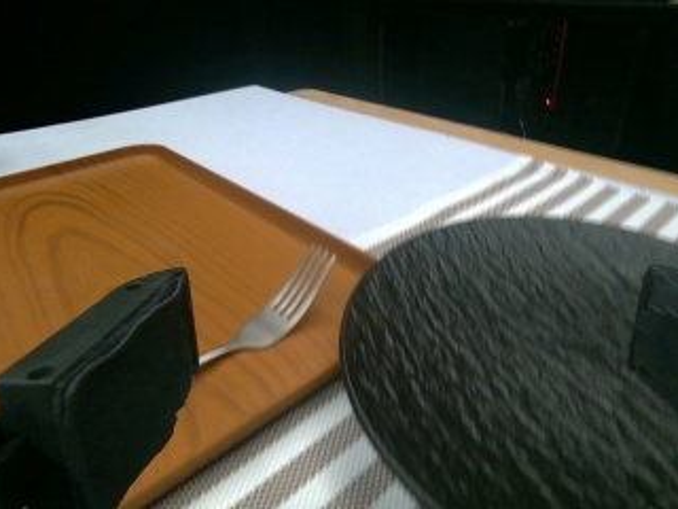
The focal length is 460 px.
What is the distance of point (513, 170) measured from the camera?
402 millimetres

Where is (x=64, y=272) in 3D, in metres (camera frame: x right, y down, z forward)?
(-0.170, 0.011, 0.299)

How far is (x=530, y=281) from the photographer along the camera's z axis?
9.26 inches

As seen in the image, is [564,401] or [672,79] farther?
[672,79]

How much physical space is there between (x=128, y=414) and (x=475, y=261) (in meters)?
0.21

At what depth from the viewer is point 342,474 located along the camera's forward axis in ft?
0.56

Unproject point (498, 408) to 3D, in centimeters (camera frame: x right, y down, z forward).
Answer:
(6.1, 5.9, 17.1)

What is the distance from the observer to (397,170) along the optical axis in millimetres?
418

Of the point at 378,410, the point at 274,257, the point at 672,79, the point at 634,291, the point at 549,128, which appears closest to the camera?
the point at 378,410

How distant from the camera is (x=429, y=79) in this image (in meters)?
1.71

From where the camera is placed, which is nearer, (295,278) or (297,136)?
(295,278)

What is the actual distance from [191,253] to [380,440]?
0.20m

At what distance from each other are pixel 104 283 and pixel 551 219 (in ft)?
0.89

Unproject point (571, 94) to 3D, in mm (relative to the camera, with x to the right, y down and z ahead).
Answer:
(871, -600, 1659)

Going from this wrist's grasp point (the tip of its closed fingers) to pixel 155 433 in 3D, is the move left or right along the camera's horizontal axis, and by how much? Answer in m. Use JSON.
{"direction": "left", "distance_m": 0.046}

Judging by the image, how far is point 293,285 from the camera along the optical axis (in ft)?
0.86

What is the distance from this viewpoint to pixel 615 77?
145.9cm

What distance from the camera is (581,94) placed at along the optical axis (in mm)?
1608

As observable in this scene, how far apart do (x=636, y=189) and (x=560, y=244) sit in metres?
0.17

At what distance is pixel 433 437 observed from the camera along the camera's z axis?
0.511 ft

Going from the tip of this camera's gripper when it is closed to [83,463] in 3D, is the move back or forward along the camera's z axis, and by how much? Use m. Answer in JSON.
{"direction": "back", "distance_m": 0.052}

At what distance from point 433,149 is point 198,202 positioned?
0.763 feet

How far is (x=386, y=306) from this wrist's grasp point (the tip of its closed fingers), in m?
0.10

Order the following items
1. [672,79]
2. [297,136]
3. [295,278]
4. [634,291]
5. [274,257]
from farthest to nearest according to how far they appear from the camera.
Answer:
[672,79] > [297,136] > [274,257] > [295,278] > [634,291]

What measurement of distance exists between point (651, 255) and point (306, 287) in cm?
18.9

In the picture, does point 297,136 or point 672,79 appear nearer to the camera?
point 297,136

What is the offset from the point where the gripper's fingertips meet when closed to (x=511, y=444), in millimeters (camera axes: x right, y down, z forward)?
(43, 60, 45)
